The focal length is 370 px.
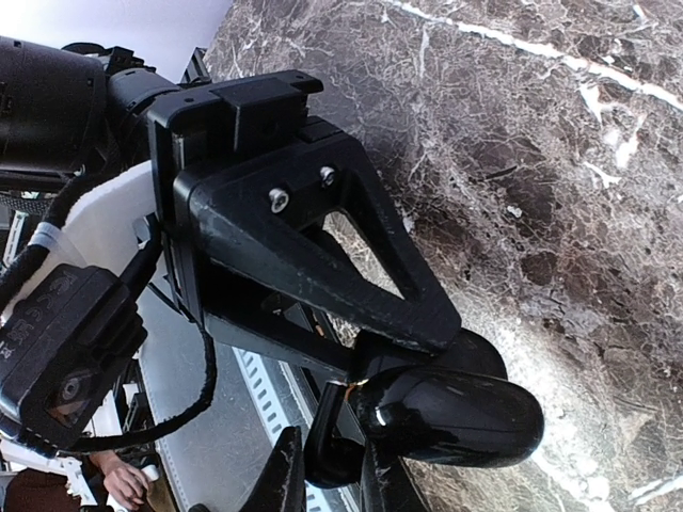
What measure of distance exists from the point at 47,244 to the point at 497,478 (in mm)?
213

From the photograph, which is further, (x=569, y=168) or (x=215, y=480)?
(x=215, y=480)

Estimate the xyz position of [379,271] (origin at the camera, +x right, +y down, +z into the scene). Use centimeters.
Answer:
(2.8, 0.9, 21.6)

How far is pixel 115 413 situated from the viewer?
2.432 ft

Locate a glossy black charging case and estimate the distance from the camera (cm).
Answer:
(470,417), 7.4 cm

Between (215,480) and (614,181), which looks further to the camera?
(215,480)

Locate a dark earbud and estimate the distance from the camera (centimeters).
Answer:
(339,453), 8.0 centimeters

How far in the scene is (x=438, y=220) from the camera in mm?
188

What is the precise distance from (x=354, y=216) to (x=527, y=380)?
112 mm

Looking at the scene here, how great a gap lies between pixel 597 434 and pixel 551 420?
0.078ft

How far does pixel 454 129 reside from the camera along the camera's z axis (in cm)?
18.0

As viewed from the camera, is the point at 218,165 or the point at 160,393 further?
the point at 160,393

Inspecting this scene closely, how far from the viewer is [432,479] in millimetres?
178

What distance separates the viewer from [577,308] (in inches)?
5.22

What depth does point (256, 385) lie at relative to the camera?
1.005 ft

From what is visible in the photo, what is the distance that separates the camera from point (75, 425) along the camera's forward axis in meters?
0.079

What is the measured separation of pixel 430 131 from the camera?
0.191 m

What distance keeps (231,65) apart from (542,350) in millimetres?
421

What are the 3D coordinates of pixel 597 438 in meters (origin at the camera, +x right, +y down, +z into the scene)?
(0.117, 0.080, 0.118)
